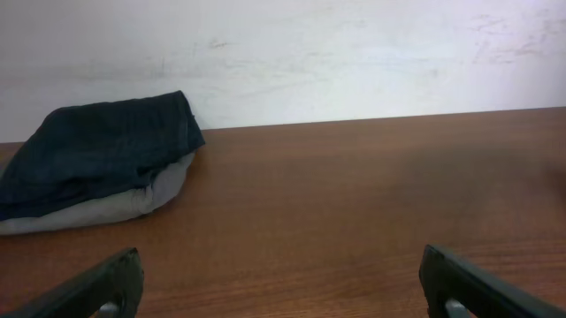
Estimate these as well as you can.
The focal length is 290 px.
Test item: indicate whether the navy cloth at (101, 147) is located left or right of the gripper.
Left.

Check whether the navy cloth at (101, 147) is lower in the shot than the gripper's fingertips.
No.

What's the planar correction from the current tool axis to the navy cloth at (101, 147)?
Left 10.8 inches, down 3.9 inches.

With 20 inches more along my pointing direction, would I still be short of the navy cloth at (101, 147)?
No.

